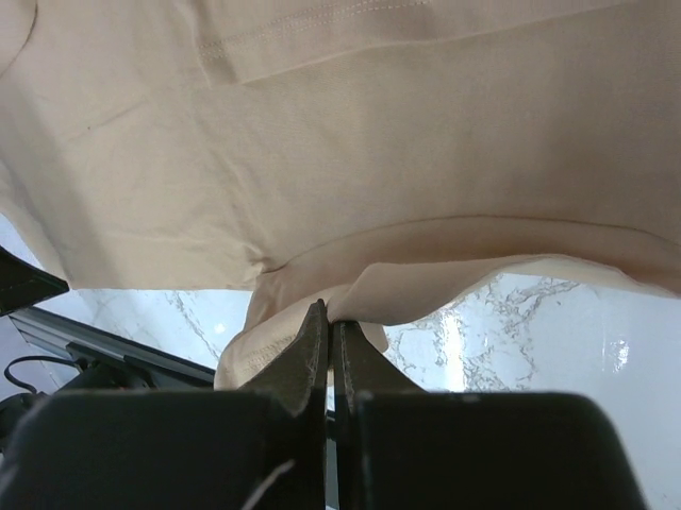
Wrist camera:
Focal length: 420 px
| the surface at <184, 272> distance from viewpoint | 34.3 centimetres |
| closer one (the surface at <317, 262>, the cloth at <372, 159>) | The cloth at <372, 159> |
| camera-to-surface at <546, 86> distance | 14.9 centimetres |
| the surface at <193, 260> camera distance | 32.6 centimetres |
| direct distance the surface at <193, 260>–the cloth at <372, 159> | 18.8 centimetres |
